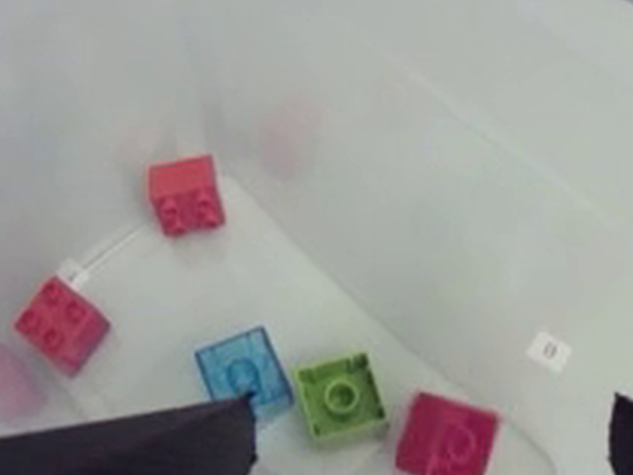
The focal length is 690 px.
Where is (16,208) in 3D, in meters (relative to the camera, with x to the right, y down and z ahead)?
(-0.133, -0.012, 0.286)

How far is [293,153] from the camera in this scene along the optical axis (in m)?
0.29

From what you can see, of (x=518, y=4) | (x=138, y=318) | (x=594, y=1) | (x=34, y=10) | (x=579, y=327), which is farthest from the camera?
(x=594, y=1)

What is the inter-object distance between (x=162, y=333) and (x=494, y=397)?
5.98 inches

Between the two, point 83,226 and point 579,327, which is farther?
point 83,226

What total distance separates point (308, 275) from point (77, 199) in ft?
0.38

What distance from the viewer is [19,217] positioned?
291 millimetres

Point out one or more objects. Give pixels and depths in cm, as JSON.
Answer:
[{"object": "container", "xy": [500, 120], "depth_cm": 18.8}, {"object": "pink brick", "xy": [445, 439], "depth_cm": 25.5}]

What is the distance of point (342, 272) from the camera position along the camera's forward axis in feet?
1.03

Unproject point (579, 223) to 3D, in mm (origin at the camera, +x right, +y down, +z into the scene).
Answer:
(73, -4, 184)

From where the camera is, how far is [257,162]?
321 millimetres

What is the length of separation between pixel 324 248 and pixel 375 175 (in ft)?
0.24

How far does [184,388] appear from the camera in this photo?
0.30 metres

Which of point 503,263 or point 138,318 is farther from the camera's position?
point 138,318

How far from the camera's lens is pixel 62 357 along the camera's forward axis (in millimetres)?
292

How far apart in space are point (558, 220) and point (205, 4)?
16.9cm

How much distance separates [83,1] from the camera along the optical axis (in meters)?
0.25

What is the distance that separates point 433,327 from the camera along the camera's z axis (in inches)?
11.12
